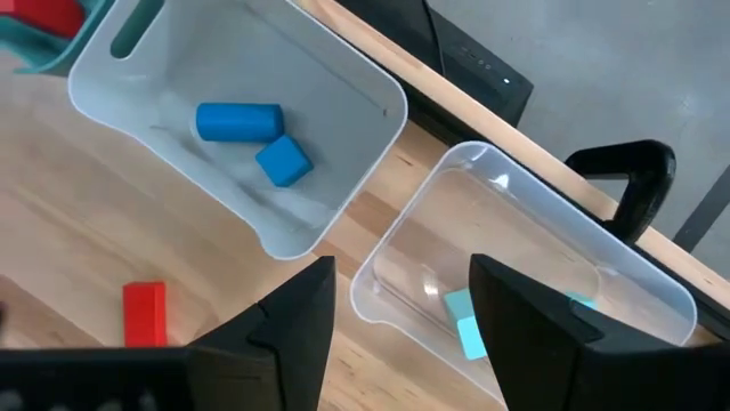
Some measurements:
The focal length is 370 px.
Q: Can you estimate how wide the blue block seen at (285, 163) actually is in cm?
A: 3.2cm wide.
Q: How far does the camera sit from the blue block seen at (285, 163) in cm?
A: Somewhere near 29.1cm.
